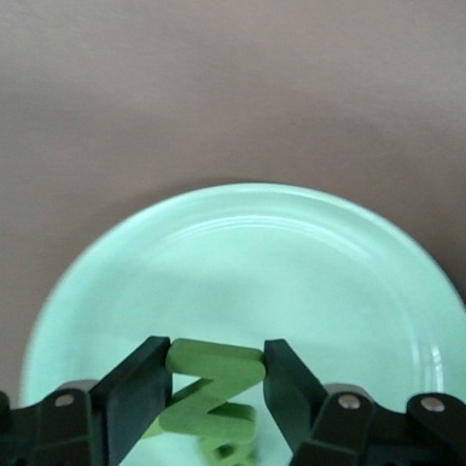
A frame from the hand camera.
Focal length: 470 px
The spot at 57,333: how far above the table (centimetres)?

2.4 centimeters

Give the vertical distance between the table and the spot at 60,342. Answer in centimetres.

2.1 centimeters

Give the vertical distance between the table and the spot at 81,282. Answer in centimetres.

2.6 centimeters

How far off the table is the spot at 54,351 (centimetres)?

2.3 centimeters

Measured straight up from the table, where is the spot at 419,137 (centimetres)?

0.0 centimeters

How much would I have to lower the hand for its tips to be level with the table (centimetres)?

5.9 centimeters

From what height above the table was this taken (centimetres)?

21.3 centimeters

